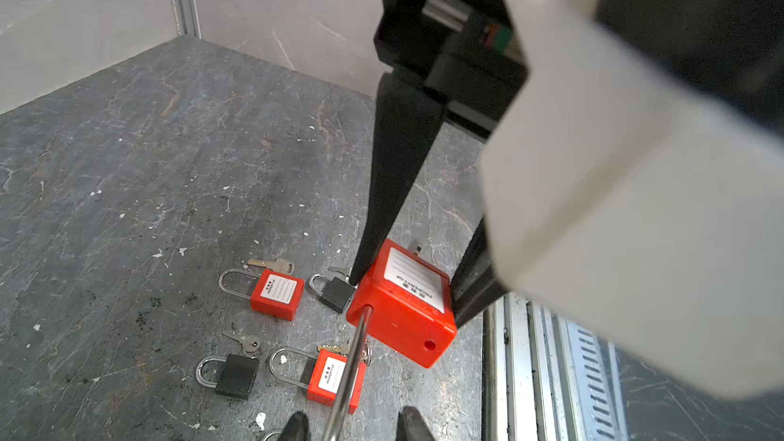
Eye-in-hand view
With left and right reversed by mistake, which of the red padlock @ (x=403, y=284) or the small dark padlock @ (x=239, y=373) would be picked as 'the one on the left'? the red padlock
If a level laser beam moves upward across the image from its bottom, which of the key @ (x=280, y=265) or the small dark padlock @ (x=239, y=373) does it cross first? the small dark padlock
If a sideways scanning beam hits the red padlock @ (x=403, y=284) after the key @ (x=280, y=265), is it travelling toward the right or left? right
Leaving out the nearer of the small dark padlock @ (x=239, y=373) and the red padlock @ (x=403, y=284) to the camera, is the small dark padlock @ (x=239, y=373) the one left? yes
